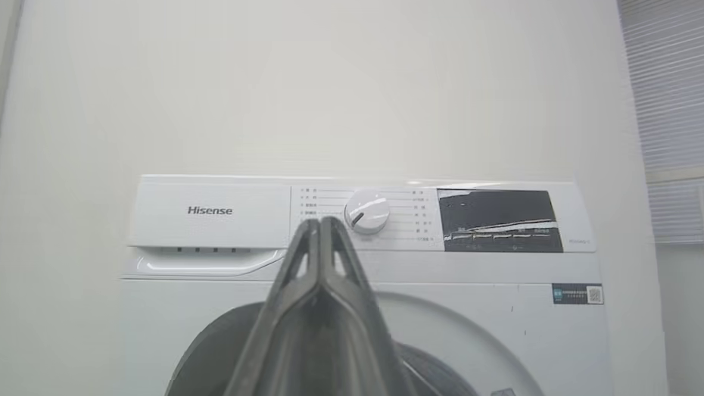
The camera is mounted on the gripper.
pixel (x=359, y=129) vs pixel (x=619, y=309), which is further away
pixel (x=619, y=309)
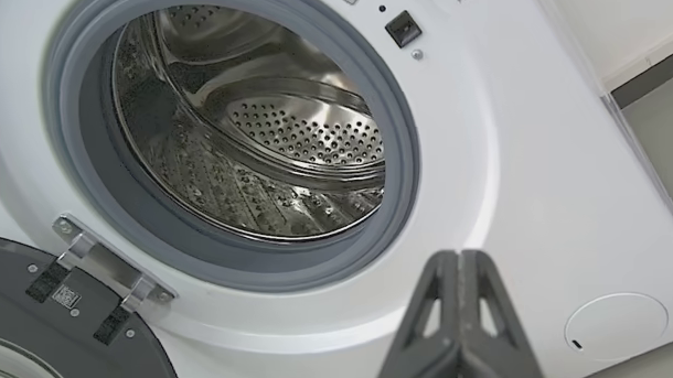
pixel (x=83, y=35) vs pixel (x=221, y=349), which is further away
pixel (x=221, y=349)
